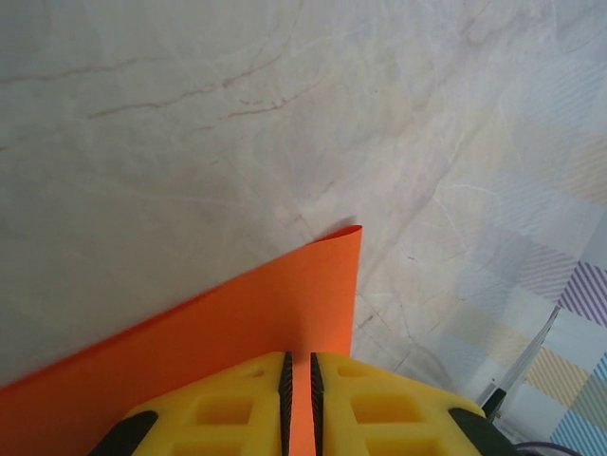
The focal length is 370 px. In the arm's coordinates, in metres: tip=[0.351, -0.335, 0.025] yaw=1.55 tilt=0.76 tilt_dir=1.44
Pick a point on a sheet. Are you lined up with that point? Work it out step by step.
Sheet: pixel (237, 323)
Going straight down, the gripper lands at: (294, 364)
Gap right in the image ≈ -0.014 m
Gap up in the image ≈ 0.024 m
Image right, in the arm's axes = (cos(yaw), sin(yaw)) = (cos(1.55), sin(1.55)) = (0.021, 1.000)
Image up, in the arm's axes = (-sin(yaw), cos(yaw)) = (-1.000, 0.021)
Move = gap right · image right + gap up · image up = -0.014 · (0.021, 1.000) + 0.024 · (-1.000, 0.021) = (-0.024, -0.013) m
New position = tip + move = (0.351, -0.335) + (-0.024, -0.013) = (0.327, -0.348) m
Distance to move = √((-0.024)² + (-0.013)²) = 0.027 m
Lined up (within 0.02 m)? 0.027 ≥ 0.02, so no
